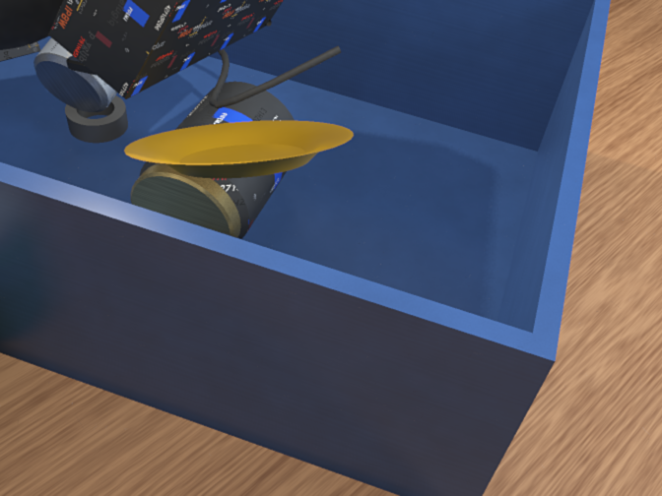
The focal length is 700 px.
1. Report the point-to-point distance between point <17, 51> and point <290, 4>. In cm, please.
24.3
2. Does the plate @ <239, 147> lie farther from the camera than point <17, 51>?
nope
3. How much greater is the camera distance to point <290, 36> than to point <513, 236>? In cm, please.
9.9
4. Estimate how far point <309, 26> lies from the plate @ <239, 147> in the physical scene. In cm, please.
23.9
